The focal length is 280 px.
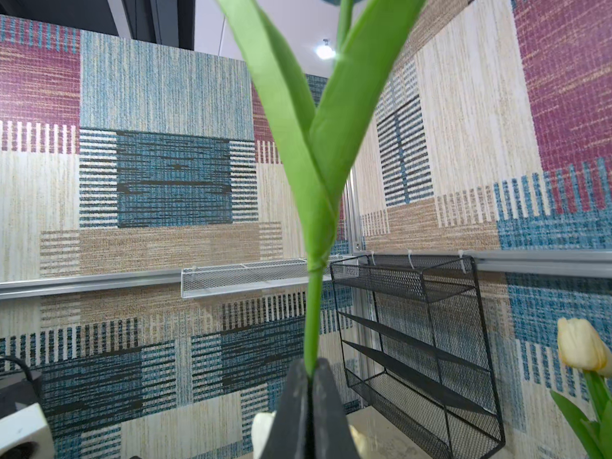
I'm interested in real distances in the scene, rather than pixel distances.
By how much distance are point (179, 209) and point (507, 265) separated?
686 mm

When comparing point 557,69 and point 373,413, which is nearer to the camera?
point 557,69

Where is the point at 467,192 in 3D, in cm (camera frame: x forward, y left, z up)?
(52.9, -30.8, 6.6)

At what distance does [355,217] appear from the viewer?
865 millimetres

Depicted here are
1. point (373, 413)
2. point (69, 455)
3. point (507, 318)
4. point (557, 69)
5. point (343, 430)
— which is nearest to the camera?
point (343, 430)

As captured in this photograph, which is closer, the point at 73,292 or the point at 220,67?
the point at 73,292

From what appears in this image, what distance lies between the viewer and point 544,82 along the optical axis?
0.397 m

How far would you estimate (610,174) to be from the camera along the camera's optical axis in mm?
349

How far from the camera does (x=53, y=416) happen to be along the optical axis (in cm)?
58.5

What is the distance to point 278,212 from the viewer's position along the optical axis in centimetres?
79.8

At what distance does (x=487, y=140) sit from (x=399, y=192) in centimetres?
23.9

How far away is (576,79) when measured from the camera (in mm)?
366

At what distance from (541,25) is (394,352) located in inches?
26.72

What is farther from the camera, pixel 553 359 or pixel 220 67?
pixel 220 67

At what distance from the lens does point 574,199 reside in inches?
15.16

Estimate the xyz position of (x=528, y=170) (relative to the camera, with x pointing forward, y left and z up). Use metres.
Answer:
(0.432, -0.349, 0.087)

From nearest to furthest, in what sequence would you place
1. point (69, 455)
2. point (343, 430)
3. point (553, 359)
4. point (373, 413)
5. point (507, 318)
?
point (343, 430) → point (553, 359) → point (507, 318) → point (69, 455) → point (373, 413)

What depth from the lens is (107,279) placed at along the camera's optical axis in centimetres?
61.2

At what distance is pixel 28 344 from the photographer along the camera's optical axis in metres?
0.576

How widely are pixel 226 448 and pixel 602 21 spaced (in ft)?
3.280

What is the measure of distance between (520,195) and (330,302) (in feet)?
1.777

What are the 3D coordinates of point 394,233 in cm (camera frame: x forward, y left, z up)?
(72.6, -23.1, -0.9)

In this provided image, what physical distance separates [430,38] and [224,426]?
951mm
